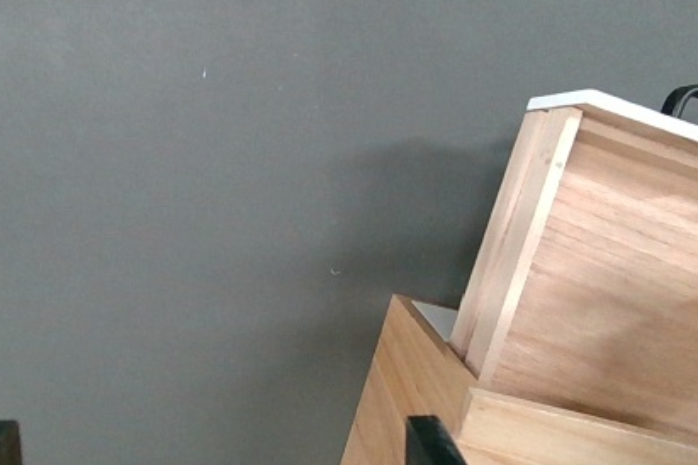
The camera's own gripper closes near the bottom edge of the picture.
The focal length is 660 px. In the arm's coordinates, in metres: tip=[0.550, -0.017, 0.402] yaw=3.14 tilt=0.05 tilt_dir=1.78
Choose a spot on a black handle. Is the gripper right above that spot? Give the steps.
Black handle: at (681, 95)
Going straight down, the gripper lands at: (241, 220)
Gap right in the picture ≈ 0.285 m
Gap up in the picture ≈ 0.095 m
Picture right, in the arm's axes = (cos(yaw), sin(yaw)) = (cos(3.14), sin(3.14)) = (-1.000, 0.002)
Picture up, in the arm's axes = (-sin(yaw), cos(yaw)) = (-0.002, -1.000)
Move = gap right × picture right + gap up × picture up = 0.285 × (-1.000, 0.002) + 0.095 × (-0.002, -1.000) = (-0.285, -0.094) m
New position = tip + move = (0.550, -0.017) + (-0.285, -0.094) = (0.265, -0.111) m
Length of the move = √((-0.285)² + (-0.094)²) = 0.300 m
Lined up (within 0.02 m)? 0.300 ≥ 0.02, so no
